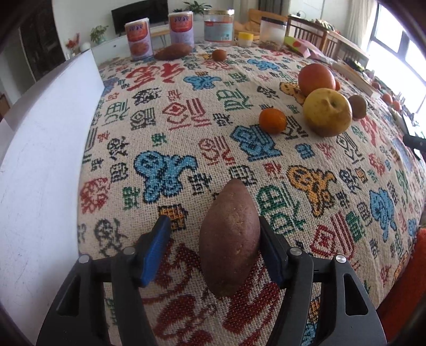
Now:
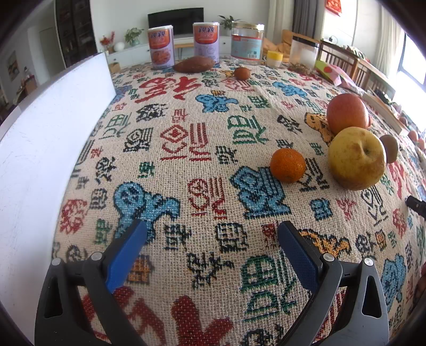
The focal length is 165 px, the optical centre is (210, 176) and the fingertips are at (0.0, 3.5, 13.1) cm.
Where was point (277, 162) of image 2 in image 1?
[264, 118]
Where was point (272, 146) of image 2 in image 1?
[257, 110]
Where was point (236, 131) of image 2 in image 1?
[225, 101]
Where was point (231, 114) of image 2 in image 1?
[218, 89]
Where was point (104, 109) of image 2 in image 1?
[98, 101]
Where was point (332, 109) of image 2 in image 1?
[302, 77]
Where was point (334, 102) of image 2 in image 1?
[303, 71]
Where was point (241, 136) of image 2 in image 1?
[231, 105]
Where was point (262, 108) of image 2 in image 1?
[242, 82]
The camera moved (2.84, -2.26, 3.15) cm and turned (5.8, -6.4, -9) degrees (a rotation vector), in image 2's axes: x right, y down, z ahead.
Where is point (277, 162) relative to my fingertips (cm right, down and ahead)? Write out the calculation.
In image 1: (264, 118)
Lens distortion: too large to triangulate
Depth ~ 12.7 cm
Right of the camera ~ 5.4 cm
Down from the camera ~ -1.1 cm
From the fingertips = (right, down, depth) - fingertips = (5.4, -1.1, 12.7) - (0.0, 3.5, 13.1) = (5.4, -4.6, -0.4) cm
Would closing now pinch that exact spot? no
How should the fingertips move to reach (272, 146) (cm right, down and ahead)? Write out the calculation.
In image 1: (257, 110)
Lens distortion: too large to triangulate
Depth ~ 16.3 cm
Right of the camera ~ 6.5 cm
Down from the camera ~ -3.1 cm
From the fingertips = (right, down, depth) - fingertips = (6.5, -3.1, 16.3) - (0.0, 3.5, 13.1) = (6.5, -6.6, 3.2) cm
Would closing now pinch that exact spot? no
